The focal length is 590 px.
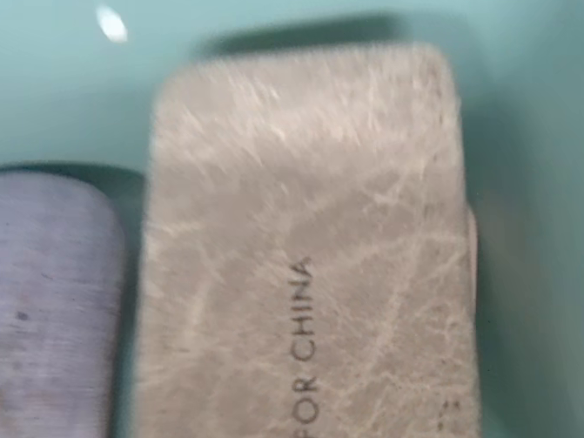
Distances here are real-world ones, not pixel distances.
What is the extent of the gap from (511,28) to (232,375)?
8.9 cm

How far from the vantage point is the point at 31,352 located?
6.43 inches

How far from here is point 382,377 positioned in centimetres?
10.2

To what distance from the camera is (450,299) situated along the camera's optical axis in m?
0.10

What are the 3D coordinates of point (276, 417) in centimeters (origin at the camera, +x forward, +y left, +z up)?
(10.4, 0.3, -3.4)

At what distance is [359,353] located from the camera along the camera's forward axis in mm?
104

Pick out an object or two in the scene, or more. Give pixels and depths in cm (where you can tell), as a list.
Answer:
- grey-tan leather glasses case (298, 380)
- lilac case (0, 363): 16.1 cm

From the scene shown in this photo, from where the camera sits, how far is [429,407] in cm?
9.9

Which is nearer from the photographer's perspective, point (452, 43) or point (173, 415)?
point (173, 415)

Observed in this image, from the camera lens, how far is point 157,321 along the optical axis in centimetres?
11.2

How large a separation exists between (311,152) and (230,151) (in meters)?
0.02

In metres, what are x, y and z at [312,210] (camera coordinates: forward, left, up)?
(0.114, -0.004, 0.001)

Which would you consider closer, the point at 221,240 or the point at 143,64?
the point at 221,240

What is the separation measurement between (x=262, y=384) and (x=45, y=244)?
95 mm

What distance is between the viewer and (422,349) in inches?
4.02

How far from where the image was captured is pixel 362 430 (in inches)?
3.95

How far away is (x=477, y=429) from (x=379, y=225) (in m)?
0.04

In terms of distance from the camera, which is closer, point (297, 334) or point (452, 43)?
point (297, 334)
